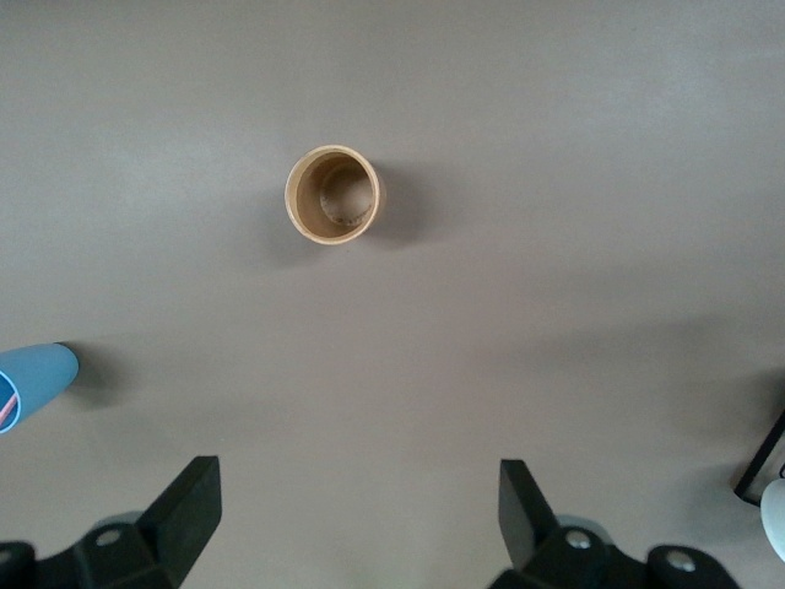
Distance the end effector must still advance to come level with the tan cup?
A) 60.4 cm
B) 36.6 cm
B)
Tell me whether the tan cup is left or right of the end effector.
A) left
B) right
A)
To point my fingers straight at the tan cup, up or down in my image?
A) down
B) up
B)
